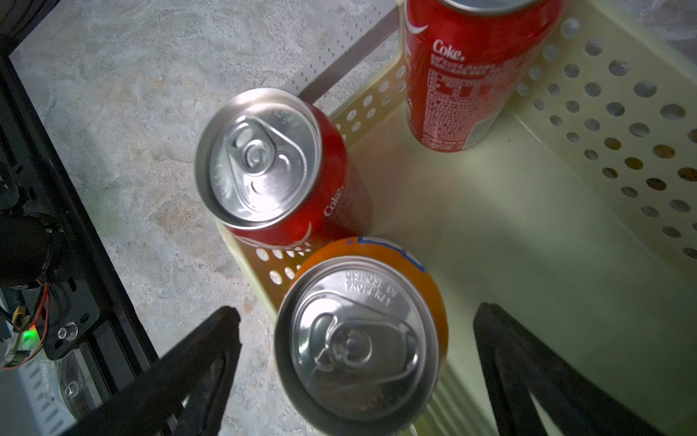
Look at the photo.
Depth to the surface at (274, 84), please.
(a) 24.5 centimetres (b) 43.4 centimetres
(a)
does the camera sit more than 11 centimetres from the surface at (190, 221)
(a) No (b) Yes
(b)
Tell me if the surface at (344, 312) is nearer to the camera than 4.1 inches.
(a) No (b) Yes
(b)
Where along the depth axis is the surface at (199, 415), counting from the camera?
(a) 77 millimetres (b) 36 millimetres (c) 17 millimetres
(a)
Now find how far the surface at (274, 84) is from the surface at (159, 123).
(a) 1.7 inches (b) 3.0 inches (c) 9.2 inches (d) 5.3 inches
(d)
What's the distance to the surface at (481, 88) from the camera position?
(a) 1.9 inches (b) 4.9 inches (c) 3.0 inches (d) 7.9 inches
(b)
